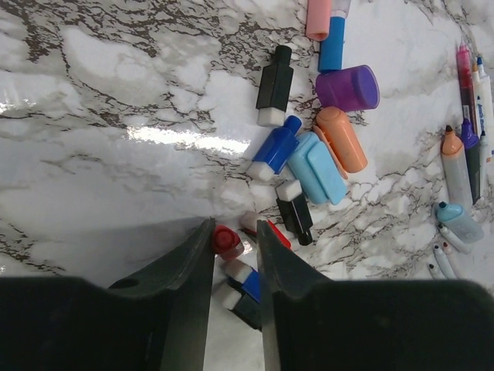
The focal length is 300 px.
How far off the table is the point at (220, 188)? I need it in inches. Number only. 0.0
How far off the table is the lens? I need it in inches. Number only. 5.3
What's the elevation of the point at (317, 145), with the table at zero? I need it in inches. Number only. 0.7
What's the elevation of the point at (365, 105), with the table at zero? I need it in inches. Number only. 1.1
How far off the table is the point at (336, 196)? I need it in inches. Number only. 0.7
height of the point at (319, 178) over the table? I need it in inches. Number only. 0.7
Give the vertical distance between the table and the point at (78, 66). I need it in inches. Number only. 0.0
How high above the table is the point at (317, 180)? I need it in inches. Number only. 0.6
